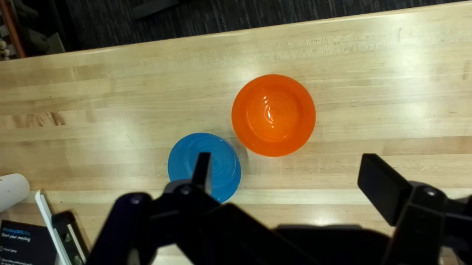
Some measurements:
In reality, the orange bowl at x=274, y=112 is 12.6 centimetres wide.
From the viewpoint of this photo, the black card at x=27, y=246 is 57.5 centimetres away.
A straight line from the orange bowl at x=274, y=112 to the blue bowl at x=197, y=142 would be 13.8 centimetres long.
